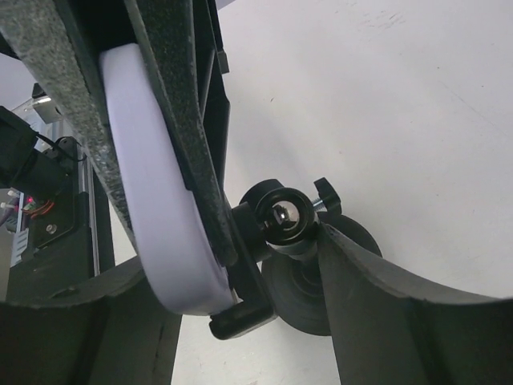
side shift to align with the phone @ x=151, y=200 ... 2.1 centimeters left
